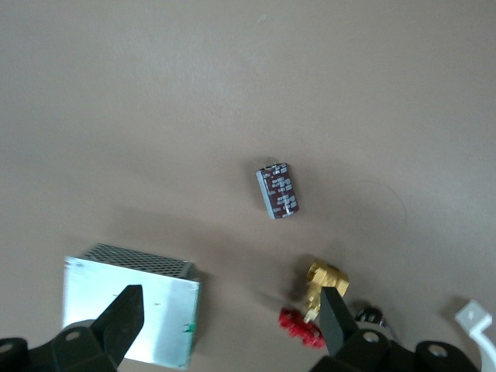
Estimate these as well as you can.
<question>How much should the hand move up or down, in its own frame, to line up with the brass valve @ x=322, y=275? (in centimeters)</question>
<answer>Down 3.0 cm.</answer>
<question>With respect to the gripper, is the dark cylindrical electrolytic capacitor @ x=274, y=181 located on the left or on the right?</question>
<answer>Right.</answer>
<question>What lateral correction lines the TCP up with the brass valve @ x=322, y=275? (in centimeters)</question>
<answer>Right 7.8 cm.</answer>
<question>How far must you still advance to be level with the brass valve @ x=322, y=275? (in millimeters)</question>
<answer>117 mm.</answer>
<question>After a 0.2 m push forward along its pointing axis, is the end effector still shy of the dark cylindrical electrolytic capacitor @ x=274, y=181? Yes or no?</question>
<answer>No.</answer>
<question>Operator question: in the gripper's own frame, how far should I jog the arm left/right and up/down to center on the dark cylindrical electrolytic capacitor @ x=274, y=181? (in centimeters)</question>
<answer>Right 3.2 cm, up 6.0 cm.</answer>
